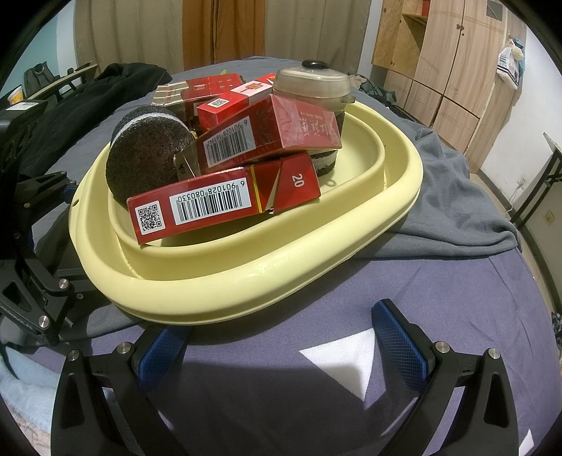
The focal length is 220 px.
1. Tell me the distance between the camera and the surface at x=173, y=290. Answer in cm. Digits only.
6.9
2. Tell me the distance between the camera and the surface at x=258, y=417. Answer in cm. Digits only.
7.6
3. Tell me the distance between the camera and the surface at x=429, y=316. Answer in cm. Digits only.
10.9
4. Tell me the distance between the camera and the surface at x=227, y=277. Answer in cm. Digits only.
7.2
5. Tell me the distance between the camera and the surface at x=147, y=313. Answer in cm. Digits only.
6.8
